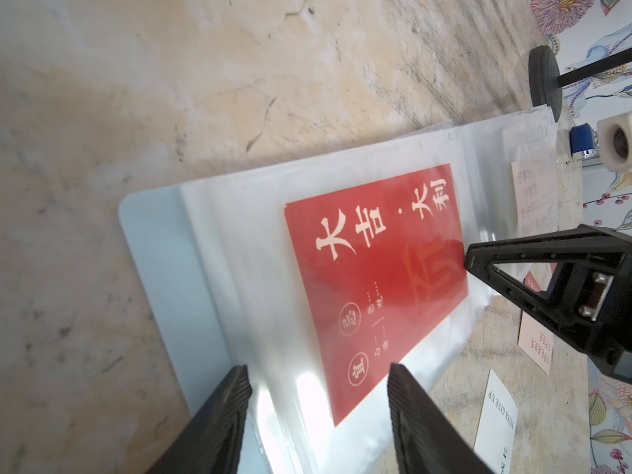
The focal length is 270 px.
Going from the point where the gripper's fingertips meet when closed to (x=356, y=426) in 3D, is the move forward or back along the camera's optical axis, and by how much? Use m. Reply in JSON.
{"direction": "forward", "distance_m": 0.029}

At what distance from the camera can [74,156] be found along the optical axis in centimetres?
7.5

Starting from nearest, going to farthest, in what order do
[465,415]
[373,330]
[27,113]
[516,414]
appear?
[27,113]
[373,330]
[465,415]
[516,414]

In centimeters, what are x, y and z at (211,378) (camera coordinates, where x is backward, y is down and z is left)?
(-9.7, 4.7, 3.7)

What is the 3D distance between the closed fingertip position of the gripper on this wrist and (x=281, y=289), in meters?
0.034

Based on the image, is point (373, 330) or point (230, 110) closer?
point (230, 110)

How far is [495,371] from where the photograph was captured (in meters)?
0.252

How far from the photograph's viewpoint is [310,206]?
11.2cm

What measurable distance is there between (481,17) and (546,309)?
27.8 centimetres

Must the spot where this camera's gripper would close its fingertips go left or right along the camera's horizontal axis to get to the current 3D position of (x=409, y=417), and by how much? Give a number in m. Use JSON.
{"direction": "right", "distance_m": 0.025}

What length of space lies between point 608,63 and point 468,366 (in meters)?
0.433

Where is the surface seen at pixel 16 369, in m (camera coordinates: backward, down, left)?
(-0.068, 0.031, 0.075)

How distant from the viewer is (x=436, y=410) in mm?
72

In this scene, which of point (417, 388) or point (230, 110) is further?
point (230, 110)

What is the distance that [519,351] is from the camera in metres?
0.298

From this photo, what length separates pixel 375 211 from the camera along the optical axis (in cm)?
13.2

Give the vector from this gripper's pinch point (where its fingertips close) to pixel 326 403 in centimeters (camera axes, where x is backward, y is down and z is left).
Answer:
(-1.7, 1.8, -0.3)

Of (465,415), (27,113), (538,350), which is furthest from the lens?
(538,350)

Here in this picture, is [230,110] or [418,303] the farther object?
[418,303]

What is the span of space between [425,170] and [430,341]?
0.099m

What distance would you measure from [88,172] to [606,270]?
9.18 inches

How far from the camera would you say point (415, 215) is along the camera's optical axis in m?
0.151

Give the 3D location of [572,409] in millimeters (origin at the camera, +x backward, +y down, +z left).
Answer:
(-453, 277, -441)

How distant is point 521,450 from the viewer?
290 mm

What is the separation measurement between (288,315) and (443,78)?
0.215m

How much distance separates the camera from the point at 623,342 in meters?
0.140
